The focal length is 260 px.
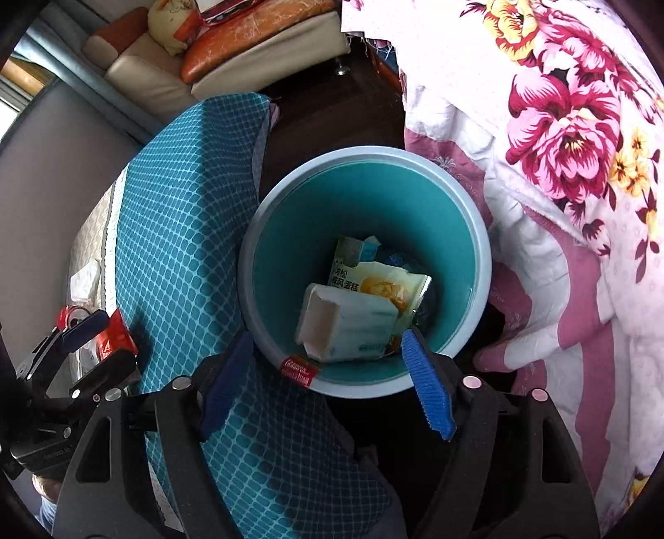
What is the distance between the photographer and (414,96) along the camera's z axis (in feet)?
0.957

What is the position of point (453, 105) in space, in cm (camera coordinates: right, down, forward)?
(16.5, -21.3, 25.5)

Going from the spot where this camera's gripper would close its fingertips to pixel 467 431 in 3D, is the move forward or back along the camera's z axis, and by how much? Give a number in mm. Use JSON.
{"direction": "back", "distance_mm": 79}

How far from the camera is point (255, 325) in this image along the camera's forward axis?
0.752 feet

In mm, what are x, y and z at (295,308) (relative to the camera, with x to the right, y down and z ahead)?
(-39, 50, 312)

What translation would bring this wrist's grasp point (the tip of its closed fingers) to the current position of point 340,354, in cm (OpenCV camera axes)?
(1.2, 5.3, 12.2)

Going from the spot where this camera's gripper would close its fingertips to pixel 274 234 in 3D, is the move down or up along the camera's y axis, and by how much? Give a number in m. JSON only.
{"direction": "up", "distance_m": 0.074}

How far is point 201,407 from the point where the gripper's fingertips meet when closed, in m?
0.077

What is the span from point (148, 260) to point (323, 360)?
22.1 cm

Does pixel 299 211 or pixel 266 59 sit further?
pixel 266 59

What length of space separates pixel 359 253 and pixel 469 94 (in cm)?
26.1

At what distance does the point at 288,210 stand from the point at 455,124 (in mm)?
270

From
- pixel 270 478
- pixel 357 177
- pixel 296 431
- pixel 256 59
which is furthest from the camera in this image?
pixel 256 59

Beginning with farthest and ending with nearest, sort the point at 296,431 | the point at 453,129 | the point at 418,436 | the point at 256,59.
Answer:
the point at 256,59 → the point at 418,436 → the point at 453,129 → the point at 296,431

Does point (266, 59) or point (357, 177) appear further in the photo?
point (266, 59)

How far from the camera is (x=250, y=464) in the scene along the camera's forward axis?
5.67 inches

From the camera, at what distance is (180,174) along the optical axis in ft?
0.827

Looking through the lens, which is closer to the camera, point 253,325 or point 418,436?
point 253,325

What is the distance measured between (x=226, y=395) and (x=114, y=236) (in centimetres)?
36.8

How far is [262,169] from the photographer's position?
41.1cm

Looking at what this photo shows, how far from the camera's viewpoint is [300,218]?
0.301 m

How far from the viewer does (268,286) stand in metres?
0.273

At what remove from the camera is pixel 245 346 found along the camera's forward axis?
107 mm

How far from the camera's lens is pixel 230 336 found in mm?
186

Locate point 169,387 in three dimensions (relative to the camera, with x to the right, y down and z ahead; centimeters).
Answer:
(-5.2, 3.9, 6.5)

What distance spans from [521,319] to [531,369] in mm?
108

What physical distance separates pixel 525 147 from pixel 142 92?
115.0cm
